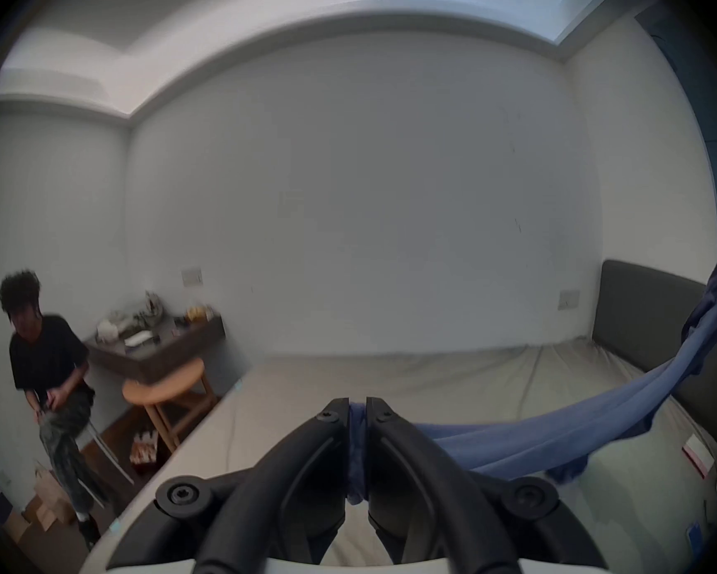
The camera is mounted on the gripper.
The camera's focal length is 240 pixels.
### please estimate depth for pixel (293, 323)
[m] Tell me briefly.
Pixel (293, 323) has a depth from the camera of 1.183 m.

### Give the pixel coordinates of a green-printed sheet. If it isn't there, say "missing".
missing

### Give the pixel coordinates of the round wooden stool. If it isn't there, say "missing".
(166, 393)

